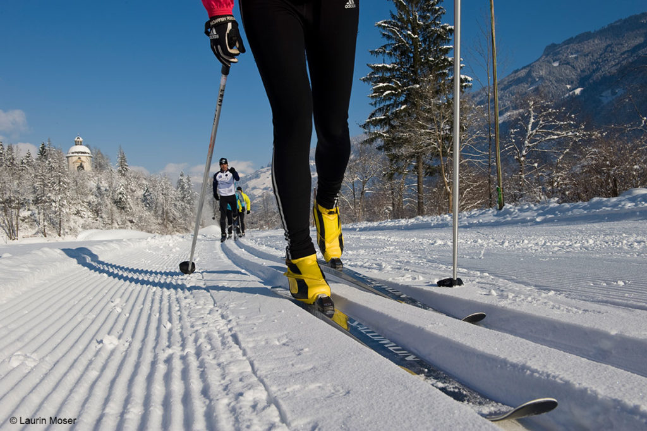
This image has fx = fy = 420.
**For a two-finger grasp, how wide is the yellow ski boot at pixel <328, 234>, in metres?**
The yellow ski boot at pixel <328, 234>: about 0.081 metres.

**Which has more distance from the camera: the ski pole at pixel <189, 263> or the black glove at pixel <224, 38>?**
The ski pole is the more distant one.

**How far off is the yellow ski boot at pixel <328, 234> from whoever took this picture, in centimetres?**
Estimated at 138.8 centimetres.

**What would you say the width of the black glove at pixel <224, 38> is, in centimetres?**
It measures about 8.8 centimetres.

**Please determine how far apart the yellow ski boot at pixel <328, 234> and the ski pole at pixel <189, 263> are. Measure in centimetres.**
Around 70.2 centimetres.

